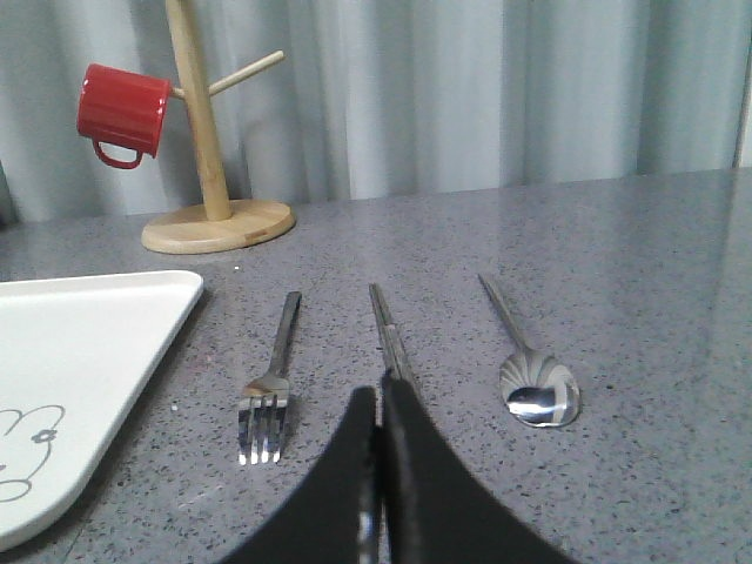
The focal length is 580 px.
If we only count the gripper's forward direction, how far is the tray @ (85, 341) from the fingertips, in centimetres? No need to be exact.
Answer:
Looks like 24 cm.
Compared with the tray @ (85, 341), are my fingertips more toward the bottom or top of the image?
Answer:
The fingertips are nearer the bottom of the image than the tray @ (85, 341).
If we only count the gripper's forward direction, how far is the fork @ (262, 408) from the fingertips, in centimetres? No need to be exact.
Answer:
Looks like 14 cm.
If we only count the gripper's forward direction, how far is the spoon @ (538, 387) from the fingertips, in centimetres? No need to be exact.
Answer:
Looks like 16 cm.
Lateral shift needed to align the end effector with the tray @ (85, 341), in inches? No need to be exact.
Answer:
8 in to the left.
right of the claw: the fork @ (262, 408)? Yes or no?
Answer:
No
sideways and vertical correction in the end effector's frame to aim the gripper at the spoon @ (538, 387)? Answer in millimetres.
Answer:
Move 80 mm to the right and 88 mm down.
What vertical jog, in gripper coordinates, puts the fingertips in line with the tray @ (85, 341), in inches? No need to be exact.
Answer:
The up/down offset of the tray @ (85, 341) from the tool axis, in the gripper's own frame, is 4 in down.
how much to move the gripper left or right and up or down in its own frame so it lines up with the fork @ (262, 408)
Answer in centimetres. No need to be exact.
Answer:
In the gripper's own frame, pointing the fingers straight at the fork @ (262, 408) calls for a shift of 6 cm to the left and 9 cm down.
